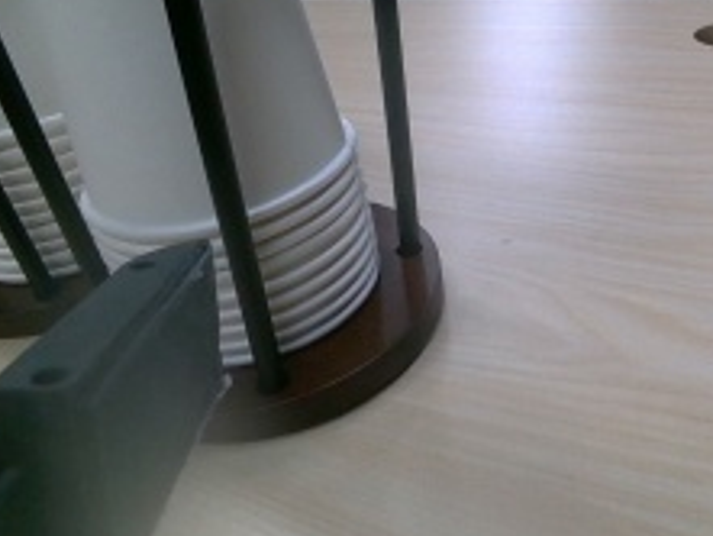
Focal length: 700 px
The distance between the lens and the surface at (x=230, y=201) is 154 millimeters.
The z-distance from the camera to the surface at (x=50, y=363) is 71 millimeters.
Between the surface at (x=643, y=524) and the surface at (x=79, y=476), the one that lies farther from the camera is the surface at (x=643, y=524).
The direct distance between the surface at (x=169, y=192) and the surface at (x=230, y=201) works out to 20 millimeters.
